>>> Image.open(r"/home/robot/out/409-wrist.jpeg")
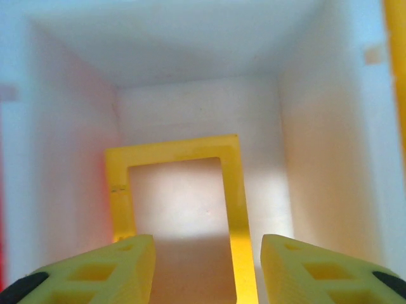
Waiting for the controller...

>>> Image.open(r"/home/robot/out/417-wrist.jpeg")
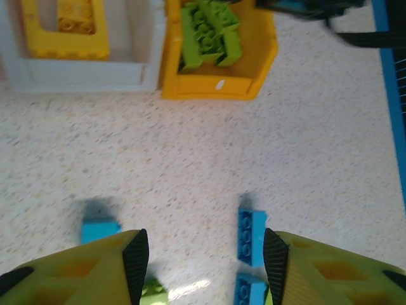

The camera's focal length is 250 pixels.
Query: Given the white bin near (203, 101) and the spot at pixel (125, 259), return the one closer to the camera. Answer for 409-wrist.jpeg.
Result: The spot at pixel (125, 259) sits closer.
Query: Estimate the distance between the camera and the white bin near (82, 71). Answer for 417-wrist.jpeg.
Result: It's roughly 21.1 centimeters from the lens.
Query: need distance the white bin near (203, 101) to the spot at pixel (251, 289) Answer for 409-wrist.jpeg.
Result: Best guess: 10.4 centimeters.
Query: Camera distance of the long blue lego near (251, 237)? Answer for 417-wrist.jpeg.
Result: It's about 28.7 centimeters away.
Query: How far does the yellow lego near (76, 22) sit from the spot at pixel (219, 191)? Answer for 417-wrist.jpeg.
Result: Somewhere around 23.2 centimeters.
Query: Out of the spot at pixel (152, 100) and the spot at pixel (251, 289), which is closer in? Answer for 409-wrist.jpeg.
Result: Closer: the spot at pixel (251, 289)
